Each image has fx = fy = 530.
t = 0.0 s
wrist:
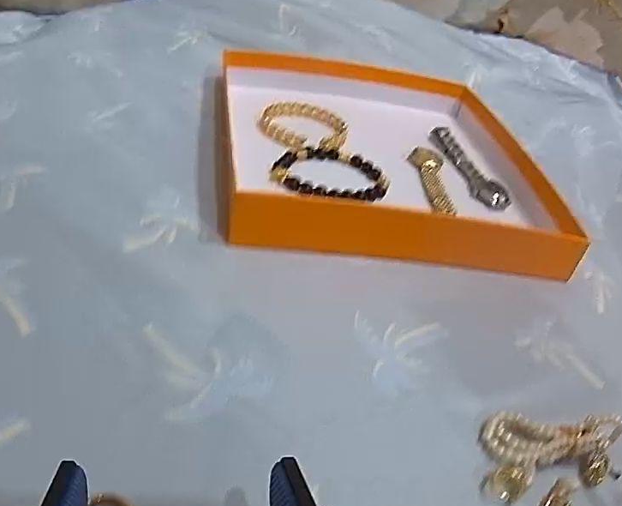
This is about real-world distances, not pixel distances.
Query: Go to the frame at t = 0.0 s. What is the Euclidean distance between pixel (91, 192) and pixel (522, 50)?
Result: ~53.8cm
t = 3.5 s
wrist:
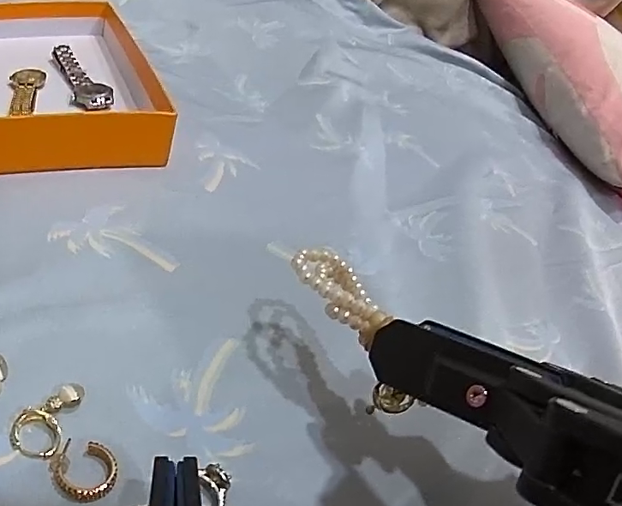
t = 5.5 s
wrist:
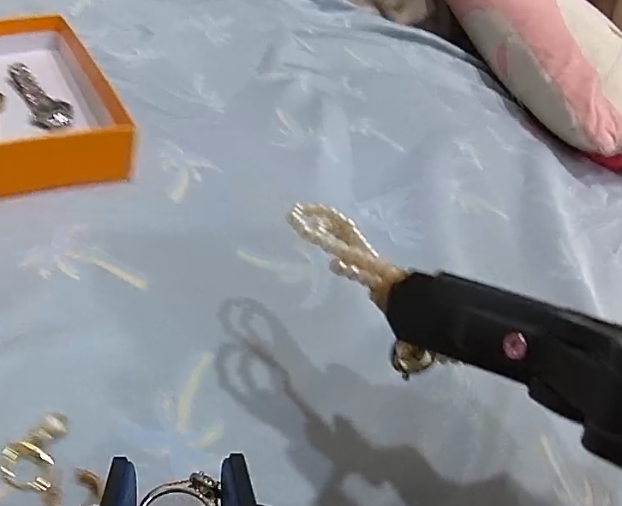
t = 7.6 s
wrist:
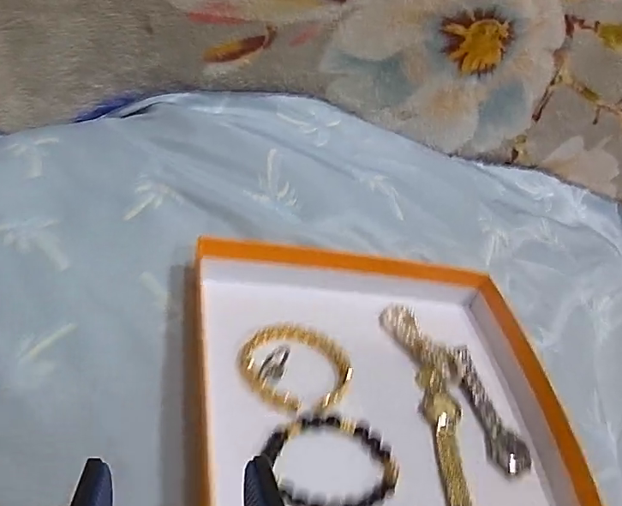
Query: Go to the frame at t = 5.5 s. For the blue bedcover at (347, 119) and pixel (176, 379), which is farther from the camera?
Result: the blue bedcover at (347, 119)
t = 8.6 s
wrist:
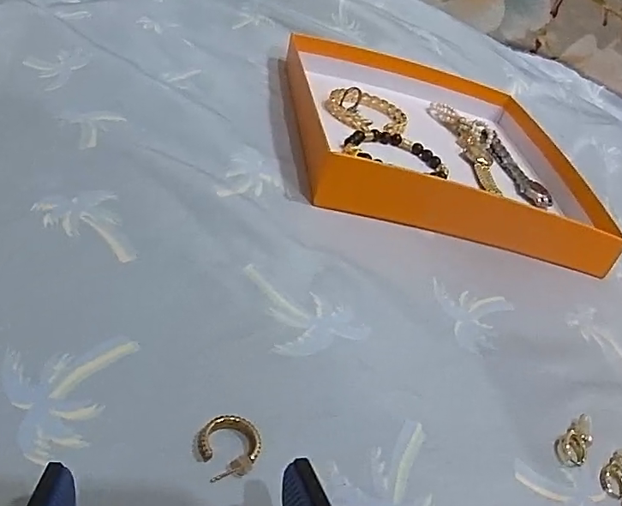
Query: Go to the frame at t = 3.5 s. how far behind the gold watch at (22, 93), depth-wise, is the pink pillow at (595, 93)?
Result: ~24.0cm
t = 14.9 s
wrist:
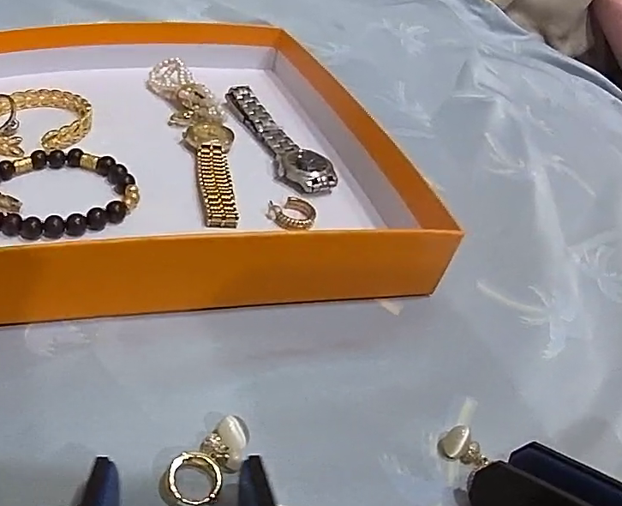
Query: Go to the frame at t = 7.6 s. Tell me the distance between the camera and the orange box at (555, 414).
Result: ~27.7cm
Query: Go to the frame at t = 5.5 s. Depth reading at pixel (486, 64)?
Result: ~68.5cm
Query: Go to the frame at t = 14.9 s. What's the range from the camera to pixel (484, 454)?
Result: ~15.3cm
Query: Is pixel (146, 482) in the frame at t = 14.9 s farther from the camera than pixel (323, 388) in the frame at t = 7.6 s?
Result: no
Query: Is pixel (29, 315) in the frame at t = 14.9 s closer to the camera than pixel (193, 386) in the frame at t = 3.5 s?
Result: yes
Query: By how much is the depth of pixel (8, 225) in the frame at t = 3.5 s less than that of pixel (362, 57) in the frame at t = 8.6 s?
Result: 22.6cm
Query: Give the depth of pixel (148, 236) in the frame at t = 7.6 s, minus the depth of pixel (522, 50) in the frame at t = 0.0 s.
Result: -25.4cm
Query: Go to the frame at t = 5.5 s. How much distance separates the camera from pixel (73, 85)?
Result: ~32.0cm
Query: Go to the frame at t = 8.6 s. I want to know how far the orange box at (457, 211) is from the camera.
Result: ~27.2cm
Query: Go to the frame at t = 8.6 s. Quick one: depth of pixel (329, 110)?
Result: ~36.5cm
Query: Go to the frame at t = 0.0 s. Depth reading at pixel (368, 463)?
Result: ~17.2cm
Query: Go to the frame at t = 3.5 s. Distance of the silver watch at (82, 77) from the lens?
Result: ~30.7cm
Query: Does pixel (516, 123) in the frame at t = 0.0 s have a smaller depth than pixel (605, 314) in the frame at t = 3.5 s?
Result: no
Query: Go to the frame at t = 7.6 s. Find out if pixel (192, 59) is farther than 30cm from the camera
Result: yes
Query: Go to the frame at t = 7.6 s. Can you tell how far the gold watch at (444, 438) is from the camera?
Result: ~26.9cm
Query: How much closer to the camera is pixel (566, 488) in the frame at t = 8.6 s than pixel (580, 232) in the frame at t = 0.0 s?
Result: 11.8cm
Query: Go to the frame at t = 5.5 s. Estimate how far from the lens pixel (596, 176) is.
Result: ~54.7cm
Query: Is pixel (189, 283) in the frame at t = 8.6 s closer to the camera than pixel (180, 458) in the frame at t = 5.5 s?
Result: no
